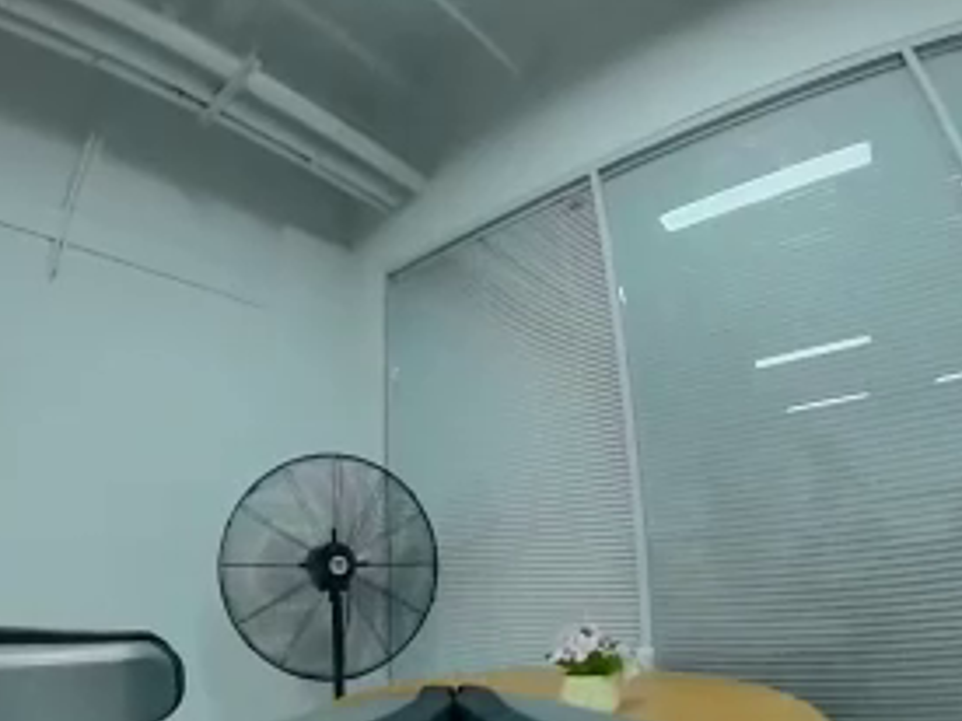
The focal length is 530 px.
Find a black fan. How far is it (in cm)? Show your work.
Pixel: (330, 547)
Opposite edges: (266, 476), (391, 657)
Size in the image = √((391 − 266)² + (657 − 476)²) = 220 px
True size ≈ 77.5 cm
Distance from the camera = focal length × true size ÷ size in the image = 530 × 77.5 ÷ 220 = 186.7 cm
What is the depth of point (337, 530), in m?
1.82
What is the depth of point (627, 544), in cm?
150.7
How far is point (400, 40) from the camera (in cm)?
240.3
